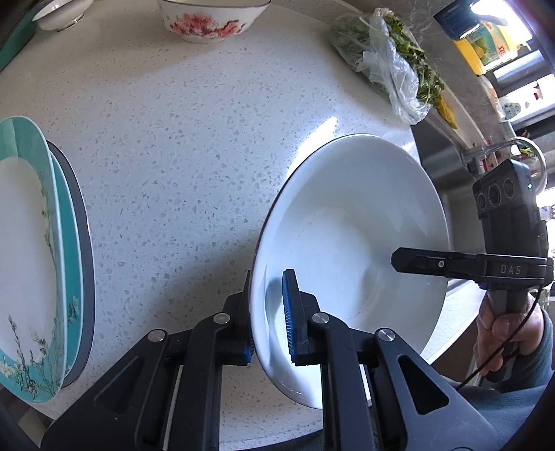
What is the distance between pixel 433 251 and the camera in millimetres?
132

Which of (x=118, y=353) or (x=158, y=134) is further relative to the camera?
(x=158, y=134)

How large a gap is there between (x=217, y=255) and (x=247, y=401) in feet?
0.403

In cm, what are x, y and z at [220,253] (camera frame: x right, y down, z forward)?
(-3.4, 1.8, 14.3)

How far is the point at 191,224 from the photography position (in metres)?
0.138

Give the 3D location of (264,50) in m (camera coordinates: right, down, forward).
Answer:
(-0.006, -0.203, 0.187)

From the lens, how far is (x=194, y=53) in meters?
0.154

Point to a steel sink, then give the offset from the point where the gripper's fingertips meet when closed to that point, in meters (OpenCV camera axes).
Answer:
[440, 156], offset (0.584, -0.276, 0.406)

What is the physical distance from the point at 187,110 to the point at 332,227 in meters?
0.145

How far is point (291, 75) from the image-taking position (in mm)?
193

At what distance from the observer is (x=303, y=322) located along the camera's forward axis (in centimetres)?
7.8

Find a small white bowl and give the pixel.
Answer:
(60, 12)

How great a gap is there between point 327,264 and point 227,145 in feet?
0.384

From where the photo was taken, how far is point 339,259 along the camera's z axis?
15.4 centimetres

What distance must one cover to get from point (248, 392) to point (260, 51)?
1.093 feet

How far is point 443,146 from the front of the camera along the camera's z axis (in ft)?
1.614

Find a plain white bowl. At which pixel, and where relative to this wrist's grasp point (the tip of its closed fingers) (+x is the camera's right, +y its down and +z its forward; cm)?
[350,239], offset (6.1, -2.6, 2.3)

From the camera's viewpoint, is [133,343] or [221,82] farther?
[221,82]

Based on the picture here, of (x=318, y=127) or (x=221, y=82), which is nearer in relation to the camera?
(x=221, y=82)

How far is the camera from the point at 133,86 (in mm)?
129
